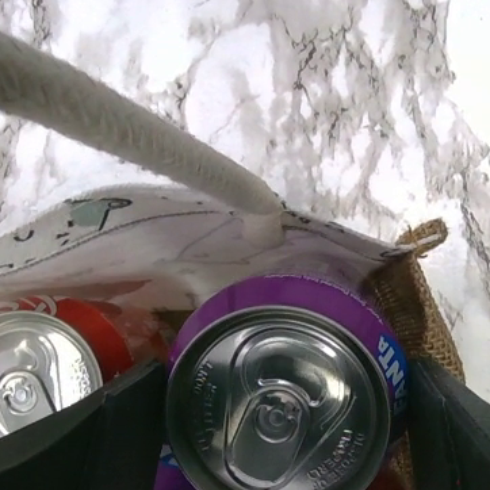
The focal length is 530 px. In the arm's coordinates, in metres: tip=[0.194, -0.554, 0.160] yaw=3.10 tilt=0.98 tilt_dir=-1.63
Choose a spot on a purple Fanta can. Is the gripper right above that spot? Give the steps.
Purple Fanta can: pixel (286, 391)
Where the gripper would land: (287, 370)
Error right in the image: about -0.001 m
Error up in the image: about -0.005 m
Image right, in the arm's axes = (cos(yaw), sin(yaw)) = (cos(3.10), sin(3.10)) = (-0.999, 0.042)
Image up, in the arm's axes = (-sin(yaw), cos(yaw)) = (-0.042, -0.999)
Move = error right * image right + error up * image up = -0.001 * (-0.999, 0.042) + (-0.005) * (-0.042, -0.999) = (0.001, 0.005) m
New position = tip + move = (0.194, -0.554) + (0.001, 0.005) = (0.195, -0.549) m
Distance to move = sqrt(0.001^2 + 0.005^2) = 0.005 m
Lined up (within 0.02 m)? 0.005 < 0.02, so yes
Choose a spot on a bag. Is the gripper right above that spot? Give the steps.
Bag: pixel (108, 242)
Where the gripper would land: (287, 370)
Error right in the image: about -0.056 m
Error up in the image: about 0.039 m
Image right, in the arm's axes = (cos(yaw), sin(yaw)) = (cos(3.10), sin(3.10)) = (-0.999, 0.042)
Image up, in the arm's axes = (-sin(yaw), cos(yaw)) = (-0.042, -0.999)
Move = error right * image right + error up * image up = -0.056 * (-0.999, 0.042) + 0.039 * (-0.042, -0.999) = (0.054, -0.041) m
New position = tip + move = (0.194, -0.554) + (0.054, -0.041) = (0.248, -0.595) m
Distance to move = sqrt(0.054^2 + (-0.041)^2) = 0.068 m
Lined up (within 0.02 m)? 0.068 >= 0.02, so no
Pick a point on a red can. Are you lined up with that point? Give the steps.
Red can: pixel (123, 337)
Where the gripper would land: (287, 370)
Error right in the image: about -0.058 m
Error up in the image: about 0.011 m
Image right, in the arm's axes = (cos(yaw), sin(yaw)) = (cos(3.10), sin(3.10)) = (-0.999, 0.042)
Image up, in the arm's axes = (-sin(yaw), cos(yaw)) = (-0.042, -0.999)
Move = error right * image right + error up * image up = -0.058 * (-0.999, 0.042) + 0.011 * (-0.042, -0.999) = (0.057, -0.013) m
New position = tip + move = (0.194, -0.554) + (0.057, -0.013) = (0.251, -0.567) m
Distance to move = sqrt(0.057^2 + (-0.013)^2) = 0.058 m
Lined up (within 0.02 m)? 0.058 >= 0.02, so no
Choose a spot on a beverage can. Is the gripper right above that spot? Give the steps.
Beverage can: pixel (18, 366)
Where the gripper would land: (287, 370)
Error right in the image: about -0.087 m
Error up in the image: about 0.001 m
Image right, in the arm's axes = (cos(yaw), sin(yaw)) = (cos(3.10), sin(3.10)) = (-0.999, 0.042)
Image up, in the arm's axes = (-sin(yaw), cos(yaw)) = (-0.042, -0.999)
Move = error right * image right + error up * image up = -0.087 * (-0.999, 0.042) + 0.001 * (-0.042, -0.999) = (0.087, -0.005) m
New position = tip + move = (0.194, -0.554) + (0.087, -0.005) = (0.281, -0.559) m
Distance to move = sqrt(0.087^2 + (-0.005)^2) = 0.087 m
Lined up (within 0.02 m)? 0.087 >= 0.02, so no
